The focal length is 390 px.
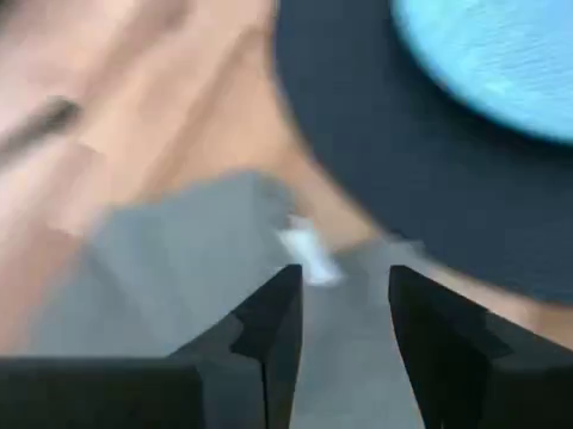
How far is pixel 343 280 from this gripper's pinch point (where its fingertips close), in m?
0.089

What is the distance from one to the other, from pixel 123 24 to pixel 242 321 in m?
0.287

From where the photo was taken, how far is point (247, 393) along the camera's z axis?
0.049 metres

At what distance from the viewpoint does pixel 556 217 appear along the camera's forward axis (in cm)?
18.0

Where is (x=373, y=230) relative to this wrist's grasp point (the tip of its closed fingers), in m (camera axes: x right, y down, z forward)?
(0.027, -0.012, 0.092)

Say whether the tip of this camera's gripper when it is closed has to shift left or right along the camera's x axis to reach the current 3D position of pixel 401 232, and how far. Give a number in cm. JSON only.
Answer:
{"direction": "right", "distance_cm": 4.1}

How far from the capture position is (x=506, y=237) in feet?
0.598

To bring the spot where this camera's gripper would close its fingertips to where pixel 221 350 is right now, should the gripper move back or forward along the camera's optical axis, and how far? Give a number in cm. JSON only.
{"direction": "back", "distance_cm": 4.8}

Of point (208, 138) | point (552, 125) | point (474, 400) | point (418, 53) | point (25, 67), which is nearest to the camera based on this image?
point (474, 400)

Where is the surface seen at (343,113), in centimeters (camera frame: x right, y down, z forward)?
(3.3, -5.9, 22.3)

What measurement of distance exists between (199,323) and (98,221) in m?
0.092

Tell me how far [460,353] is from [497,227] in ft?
0.465

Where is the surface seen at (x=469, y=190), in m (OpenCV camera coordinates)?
(0.095, -0.013, 0.194)

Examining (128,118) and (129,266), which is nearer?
(129,266)

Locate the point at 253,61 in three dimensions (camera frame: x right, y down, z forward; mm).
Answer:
(-21, -99, 252)

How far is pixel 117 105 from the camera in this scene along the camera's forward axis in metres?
0.264

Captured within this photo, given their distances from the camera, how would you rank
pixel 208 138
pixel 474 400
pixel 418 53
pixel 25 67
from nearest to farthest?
pixel 474 400, pixel 418 53, pixel 208 138, pixel 25 67

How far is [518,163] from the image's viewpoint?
192mm

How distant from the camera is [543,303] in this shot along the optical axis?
0.172 m

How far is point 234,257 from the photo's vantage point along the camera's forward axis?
0.700 feet

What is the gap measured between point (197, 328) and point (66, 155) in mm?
147

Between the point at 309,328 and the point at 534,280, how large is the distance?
0.362 feet

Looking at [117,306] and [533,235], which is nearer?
[533,235]

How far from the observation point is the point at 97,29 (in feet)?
0.952

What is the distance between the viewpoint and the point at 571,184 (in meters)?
0.183

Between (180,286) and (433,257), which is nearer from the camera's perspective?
(433,257)

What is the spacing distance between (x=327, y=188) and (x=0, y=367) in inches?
7.32
